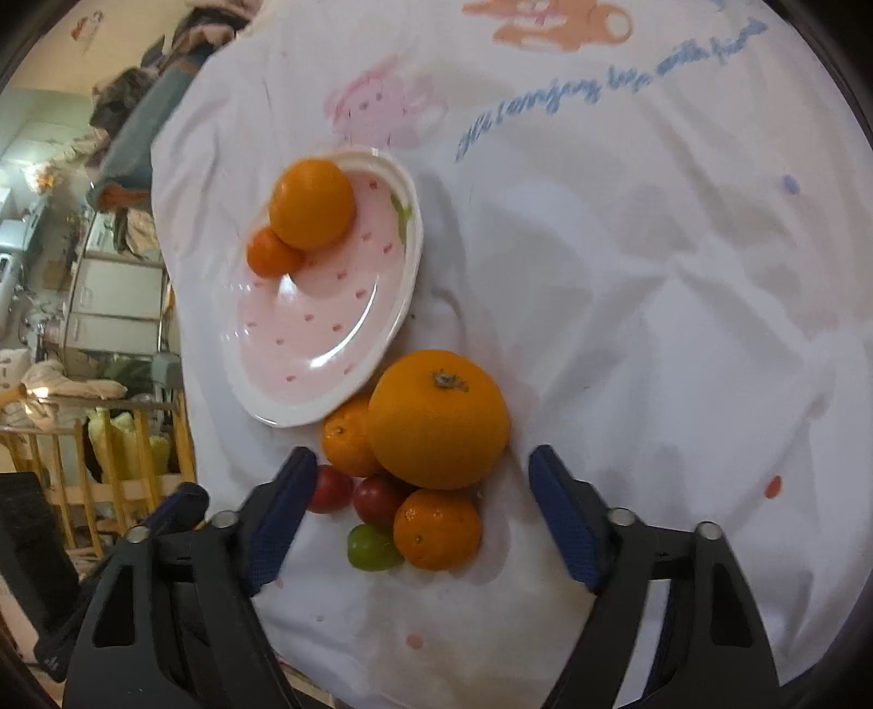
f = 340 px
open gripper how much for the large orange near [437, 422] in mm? 58
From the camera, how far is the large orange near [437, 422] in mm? 122
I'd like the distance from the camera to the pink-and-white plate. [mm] 227
